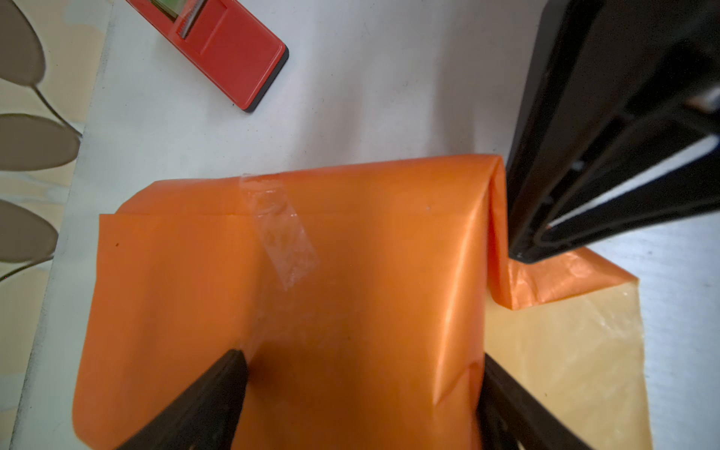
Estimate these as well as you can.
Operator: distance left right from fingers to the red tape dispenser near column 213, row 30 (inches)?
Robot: The arm's lateral step to align the jaws with the red tape dispenser near column 213, row 30 is 3.7 in to the left.
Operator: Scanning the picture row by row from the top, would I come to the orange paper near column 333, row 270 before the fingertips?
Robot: Yes.
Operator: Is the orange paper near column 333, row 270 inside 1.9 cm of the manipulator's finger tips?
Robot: No.
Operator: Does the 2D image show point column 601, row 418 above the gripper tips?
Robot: No.
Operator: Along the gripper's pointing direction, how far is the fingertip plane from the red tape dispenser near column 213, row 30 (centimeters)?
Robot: Looking down the gripper's axis, the fingertips are behind the red tape dispenser near column 213, row 30 by 14.5 cm.
